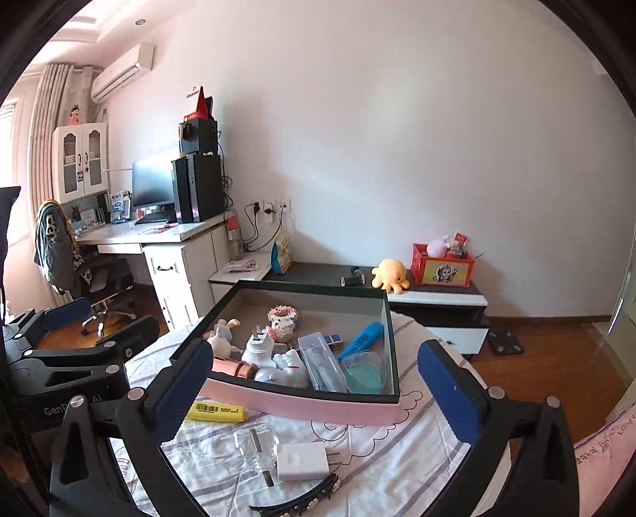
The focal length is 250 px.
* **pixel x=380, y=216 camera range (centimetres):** 131.2
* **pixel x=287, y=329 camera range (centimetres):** 38.1
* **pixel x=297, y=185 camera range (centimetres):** 133.3
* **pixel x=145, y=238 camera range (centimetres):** 104.1
